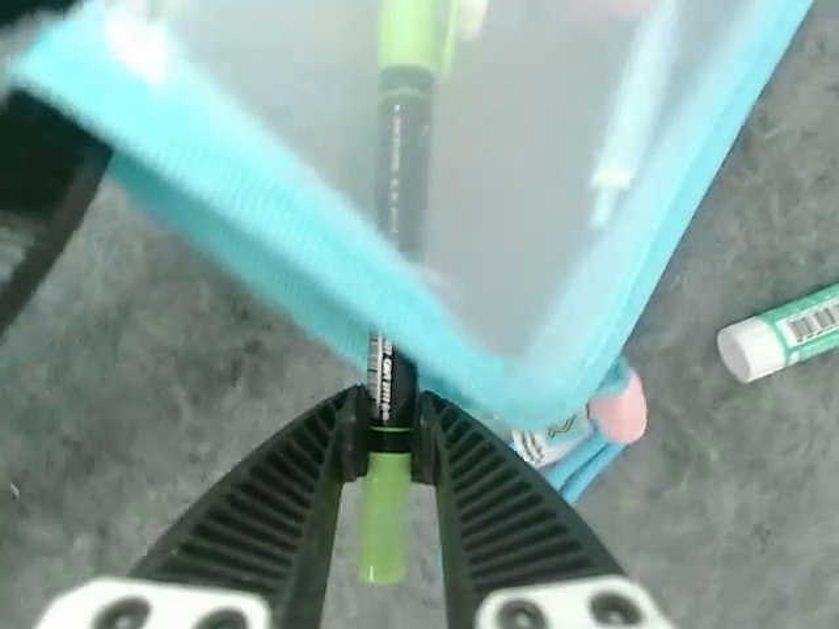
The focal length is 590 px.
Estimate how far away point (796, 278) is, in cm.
21.4
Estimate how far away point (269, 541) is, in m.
0.088
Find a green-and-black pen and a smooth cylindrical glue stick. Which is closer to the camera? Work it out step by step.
Green-and-black pen: at (382, 526), depth ≈ 12.9 cm
Smooth cylindrical glue stick: at (779, 334), depth ≈ 20.0 cm
Depths: 12.9 < 20.0
Closer to the camera: green-and-black pen
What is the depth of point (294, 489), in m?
0.099
